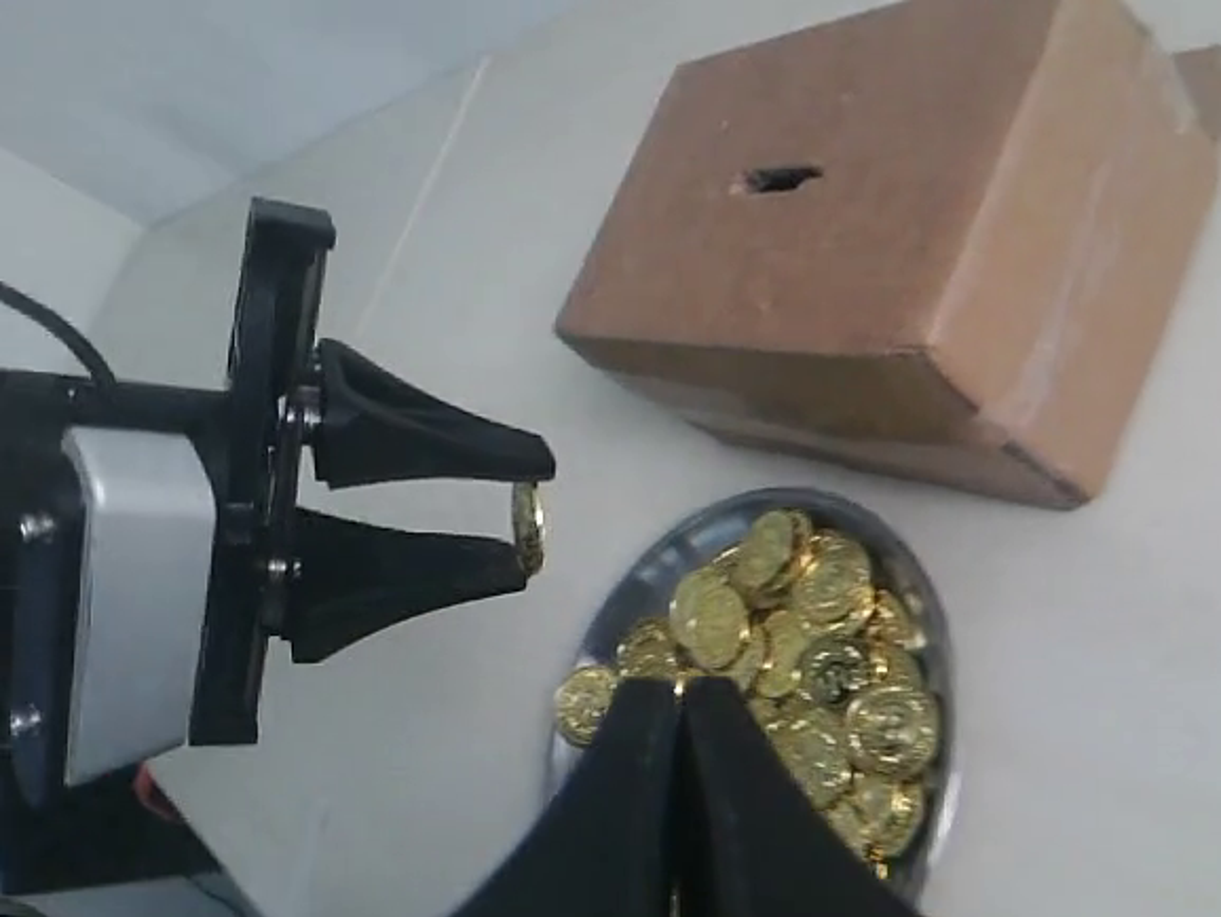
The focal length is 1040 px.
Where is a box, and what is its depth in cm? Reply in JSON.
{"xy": [894, 248], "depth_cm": 29.7}
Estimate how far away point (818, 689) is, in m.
0.369
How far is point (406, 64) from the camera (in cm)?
110.2
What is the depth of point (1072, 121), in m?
0.301
